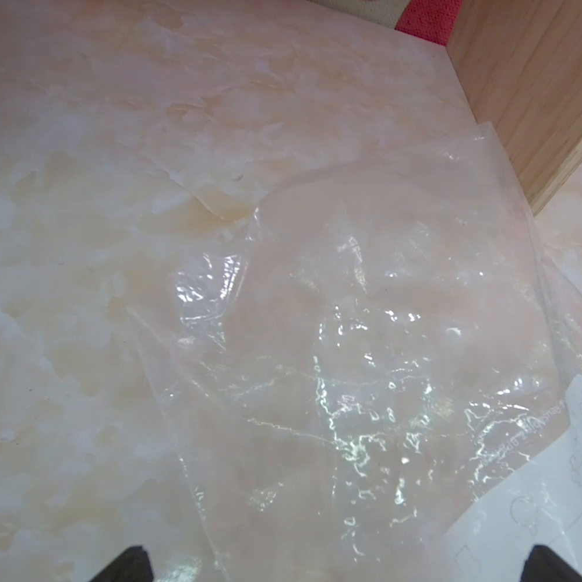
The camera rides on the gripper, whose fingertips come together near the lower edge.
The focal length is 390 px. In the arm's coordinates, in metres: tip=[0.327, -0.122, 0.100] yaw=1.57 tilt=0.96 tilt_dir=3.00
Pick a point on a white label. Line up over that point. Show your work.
White label: at (574, 503)
Where the gripper would land: (301, 561)
Error right in the image ≈ 0.145 m
Error up in the image ≈ 0.024 m
Image right, in the arm's axes = (cos(yaw), sin(yaw)) = (cos(1.57), sin(1.57)) = (0.001, 1.000)
Image up, in the arm's axes = (-sin(yaw), cos(yaw)) = (-1.000, 0.001)
Move = error right × image right + error up × image up = 0.145 × (0.001, 1.000) + 0.024 × (-1.000, 0.001) = (-0.024, 0.145) m
Goal = tip + move = (0.327, -0.122) + (-0.024, 0.145) = (0.303, 0.023) m
Length of the move = √((-0.024)² + 0.145²) = 0.147 m
Already lined up (within 0.02 m)? 0.147 ≥ 0.02, so no
